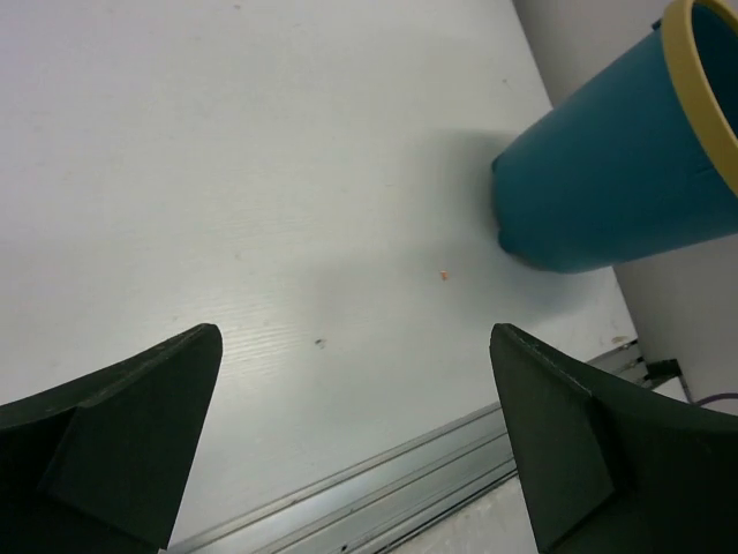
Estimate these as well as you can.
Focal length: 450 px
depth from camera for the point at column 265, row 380 377 mm
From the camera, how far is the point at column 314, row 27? 522 mm
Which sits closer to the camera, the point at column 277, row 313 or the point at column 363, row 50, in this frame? the point at column 277, row 313
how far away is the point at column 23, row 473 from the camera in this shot 67 mm
